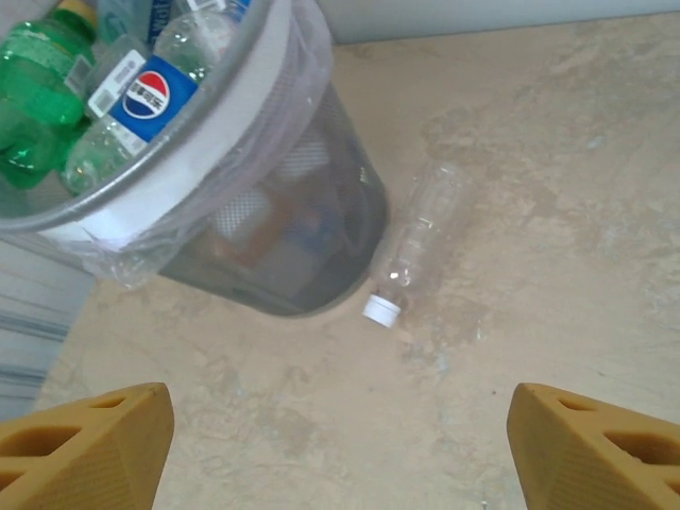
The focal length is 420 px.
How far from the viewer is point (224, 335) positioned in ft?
1.621

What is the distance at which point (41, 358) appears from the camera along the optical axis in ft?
2.163

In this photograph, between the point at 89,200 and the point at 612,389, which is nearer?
the point at 89,200

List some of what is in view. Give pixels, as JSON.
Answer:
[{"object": "clear bottle", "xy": [417, 239]}]

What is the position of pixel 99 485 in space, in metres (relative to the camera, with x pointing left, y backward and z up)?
(0.040, -0.069, -0.039)

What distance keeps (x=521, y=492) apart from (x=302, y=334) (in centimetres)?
24.3

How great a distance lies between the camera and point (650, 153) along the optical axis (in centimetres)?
37.3

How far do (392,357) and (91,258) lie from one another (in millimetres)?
269

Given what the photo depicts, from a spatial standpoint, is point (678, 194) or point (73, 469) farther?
point (678, 194)

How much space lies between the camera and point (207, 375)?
0.482 meters

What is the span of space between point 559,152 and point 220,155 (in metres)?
0.340

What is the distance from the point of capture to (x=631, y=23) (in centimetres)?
43.0

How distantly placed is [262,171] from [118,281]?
10.6 centimetres

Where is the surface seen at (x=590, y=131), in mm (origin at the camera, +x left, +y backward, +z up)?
(-246, -405, 118)

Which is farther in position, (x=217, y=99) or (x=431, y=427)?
(x=431, y=427)

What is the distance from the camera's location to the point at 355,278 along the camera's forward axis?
16.73 inches

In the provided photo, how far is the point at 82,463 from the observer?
6.4 cm

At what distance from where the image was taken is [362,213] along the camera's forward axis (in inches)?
15.45
